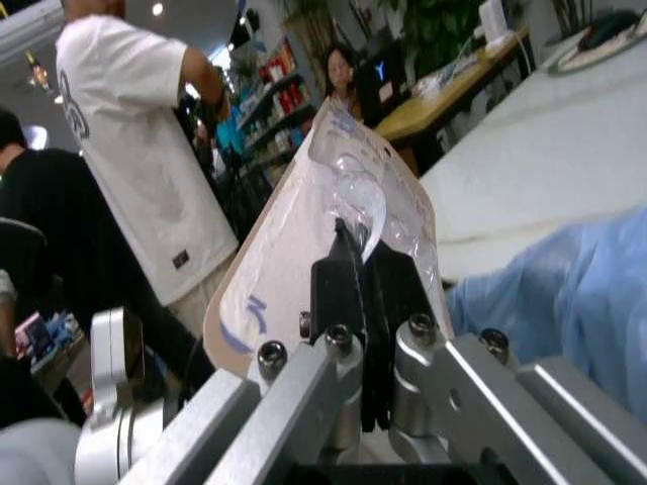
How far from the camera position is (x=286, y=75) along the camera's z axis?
2821mm

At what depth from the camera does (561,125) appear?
0.57m

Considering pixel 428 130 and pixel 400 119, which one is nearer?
pixel 428 130

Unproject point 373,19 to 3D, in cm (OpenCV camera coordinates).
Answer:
(50.5, -163.6, 315.6)

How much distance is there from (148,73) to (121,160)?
21.6 cm

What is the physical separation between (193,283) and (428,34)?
7.433ft

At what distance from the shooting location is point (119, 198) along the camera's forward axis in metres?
1.03

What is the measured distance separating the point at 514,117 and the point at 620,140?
0.29 metres

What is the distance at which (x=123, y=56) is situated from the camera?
928mm

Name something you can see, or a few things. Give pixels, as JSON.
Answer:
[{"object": "packet", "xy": [303, 244]}]

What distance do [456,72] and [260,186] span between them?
8.627ft

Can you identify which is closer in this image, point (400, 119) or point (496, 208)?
point (496, 208)

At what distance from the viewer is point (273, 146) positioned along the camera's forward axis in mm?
3554

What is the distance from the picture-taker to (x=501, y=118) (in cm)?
75.8

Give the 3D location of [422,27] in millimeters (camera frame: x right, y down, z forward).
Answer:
(769, -1244, 2486)

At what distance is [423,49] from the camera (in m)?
2.56

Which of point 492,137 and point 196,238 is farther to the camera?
point 196,238

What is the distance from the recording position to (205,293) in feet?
3.59
